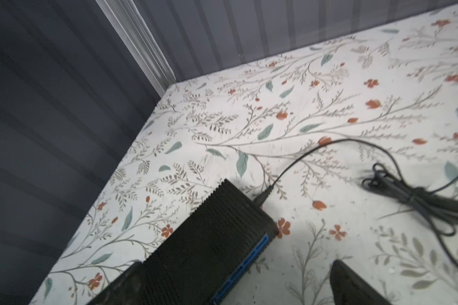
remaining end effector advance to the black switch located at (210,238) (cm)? 5.6 centimeters
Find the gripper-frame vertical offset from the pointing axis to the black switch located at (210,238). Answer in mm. Down: 36 millimeters
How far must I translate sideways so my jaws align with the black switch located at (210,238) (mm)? Left: 22 millimeters
